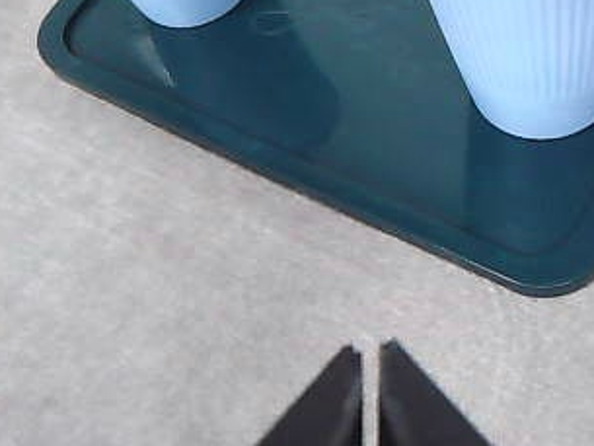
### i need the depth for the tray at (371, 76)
~34 cm

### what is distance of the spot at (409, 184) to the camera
~32 cm

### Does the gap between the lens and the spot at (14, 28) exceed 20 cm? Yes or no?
yes

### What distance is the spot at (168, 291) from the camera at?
~33 cm

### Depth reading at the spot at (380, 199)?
~32 cm

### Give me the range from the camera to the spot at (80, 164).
~37 cm

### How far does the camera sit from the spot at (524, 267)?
~29 cm

